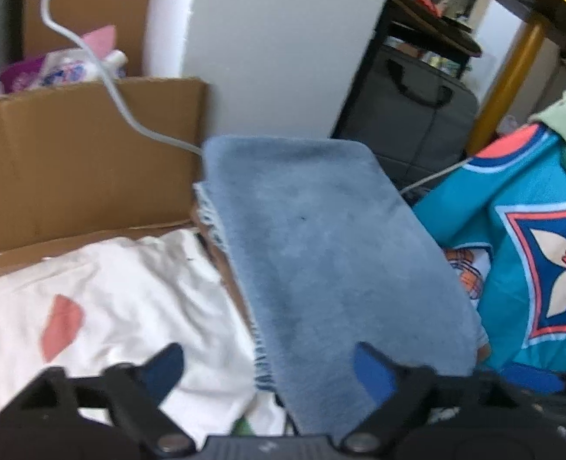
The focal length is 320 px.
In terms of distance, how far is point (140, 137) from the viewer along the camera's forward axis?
33.4 centimetres

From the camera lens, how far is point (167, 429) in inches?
2.21

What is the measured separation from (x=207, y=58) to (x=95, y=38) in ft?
0.638

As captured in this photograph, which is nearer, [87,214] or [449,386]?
[449,386]

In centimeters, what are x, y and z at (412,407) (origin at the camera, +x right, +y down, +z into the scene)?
(3.3, 4.2, 6.5)

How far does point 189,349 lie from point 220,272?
0.321 feet

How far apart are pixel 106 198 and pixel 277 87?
0.843 feet

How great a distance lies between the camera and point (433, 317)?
24.6 centimetres

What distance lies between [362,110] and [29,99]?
599 mm

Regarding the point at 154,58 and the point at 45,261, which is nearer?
the point at 45,261

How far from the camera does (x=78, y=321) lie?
0.279 m

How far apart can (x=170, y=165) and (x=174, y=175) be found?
1.7cm

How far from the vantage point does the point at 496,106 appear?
2.662ft

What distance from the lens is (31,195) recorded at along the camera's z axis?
0.315m

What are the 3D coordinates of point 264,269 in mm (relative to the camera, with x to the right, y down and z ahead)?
(-13, 27, 218)

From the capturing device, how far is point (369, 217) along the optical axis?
0.984 ft

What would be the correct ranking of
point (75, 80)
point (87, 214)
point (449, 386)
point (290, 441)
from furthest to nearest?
point (87, 214)
point (75, 80)
point (449, 386)
point (290, 441)

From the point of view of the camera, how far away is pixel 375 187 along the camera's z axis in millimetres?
344

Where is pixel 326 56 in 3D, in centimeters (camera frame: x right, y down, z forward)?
(5.7, -22.5, 36.9)

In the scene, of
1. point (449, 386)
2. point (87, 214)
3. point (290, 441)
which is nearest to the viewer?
point (290, 441)

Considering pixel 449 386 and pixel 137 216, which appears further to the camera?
pixel 137 216

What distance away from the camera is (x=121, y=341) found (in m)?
0.279

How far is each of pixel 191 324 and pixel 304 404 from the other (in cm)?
17.8
